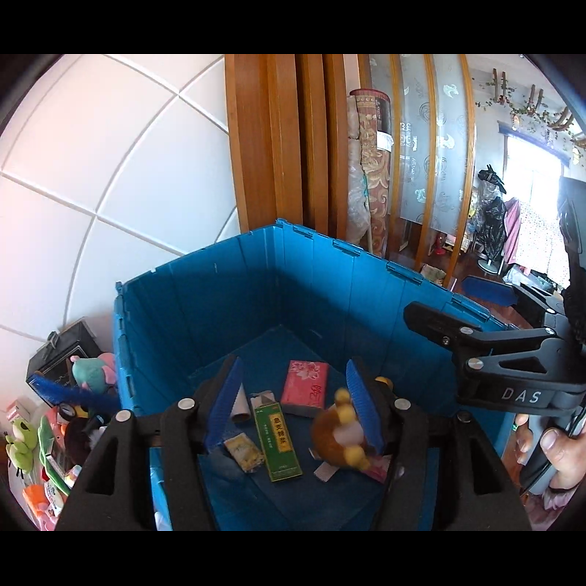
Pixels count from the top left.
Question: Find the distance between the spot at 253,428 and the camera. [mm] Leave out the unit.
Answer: 407

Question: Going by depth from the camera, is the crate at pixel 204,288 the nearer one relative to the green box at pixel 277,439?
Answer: Nope

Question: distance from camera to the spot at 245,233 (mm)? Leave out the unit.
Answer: 488

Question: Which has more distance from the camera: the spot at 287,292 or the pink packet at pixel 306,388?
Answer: spot at 287,292

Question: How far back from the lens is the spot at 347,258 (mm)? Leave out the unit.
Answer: 385

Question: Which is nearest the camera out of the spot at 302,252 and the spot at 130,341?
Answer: spot at 130,341

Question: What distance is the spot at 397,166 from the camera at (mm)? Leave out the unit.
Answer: 961

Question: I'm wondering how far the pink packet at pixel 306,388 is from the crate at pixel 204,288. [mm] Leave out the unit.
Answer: 302

